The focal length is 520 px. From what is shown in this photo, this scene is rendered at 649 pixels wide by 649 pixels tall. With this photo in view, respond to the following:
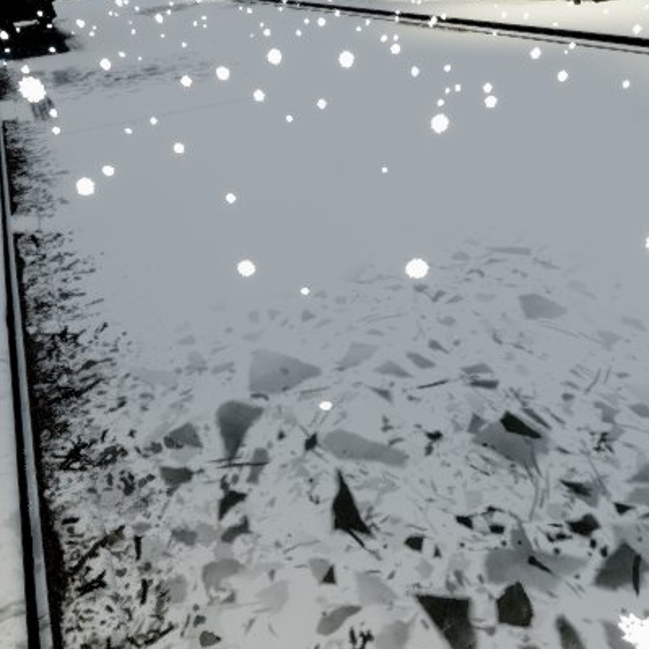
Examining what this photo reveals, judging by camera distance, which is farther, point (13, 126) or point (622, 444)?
point (13, 126)

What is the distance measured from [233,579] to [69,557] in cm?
101

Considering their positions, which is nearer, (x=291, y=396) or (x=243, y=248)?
(x=291, y=396)

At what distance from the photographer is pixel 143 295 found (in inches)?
224

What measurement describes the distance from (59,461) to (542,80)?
1264cm

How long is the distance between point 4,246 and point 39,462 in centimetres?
387

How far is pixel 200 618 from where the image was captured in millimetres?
2775

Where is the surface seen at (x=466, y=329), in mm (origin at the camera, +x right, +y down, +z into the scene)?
(1295, 54, 4710)

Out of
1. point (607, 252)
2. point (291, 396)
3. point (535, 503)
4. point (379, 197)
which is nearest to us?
point (535, 503)

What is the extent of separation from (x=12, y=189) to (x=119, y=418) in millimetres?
6347

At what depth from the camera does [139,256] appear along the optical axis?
6.47 m

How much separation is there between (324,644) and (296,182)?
667 centimetres

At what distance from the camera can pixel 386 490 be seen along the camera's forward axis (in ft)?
11.0

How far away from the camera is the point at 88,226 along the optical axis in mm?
7359

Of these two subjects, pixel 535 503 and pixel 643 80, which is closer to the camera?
pixel 535 503

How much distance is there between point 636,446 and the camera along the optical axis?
345 cm

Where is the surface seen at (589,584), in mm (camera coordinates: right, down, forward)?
(1454, 1427, 2725)

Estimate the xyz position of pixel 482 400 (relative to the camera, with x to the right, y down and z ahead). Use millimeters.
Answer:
(1218, 595, 3942)

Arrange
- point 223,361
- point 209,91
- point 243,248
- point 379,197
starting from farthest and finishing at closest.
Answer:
1. point 209,91
2. point 379,197
3. point 243,248
4. point 223,361

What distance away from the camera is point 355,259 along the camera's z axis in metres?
5.96

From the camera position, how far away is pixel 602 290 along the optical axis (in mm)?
5027

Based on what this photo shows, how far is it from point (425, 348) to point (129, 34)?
87.7 feet

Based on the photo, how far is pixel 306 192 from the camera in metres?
7.72
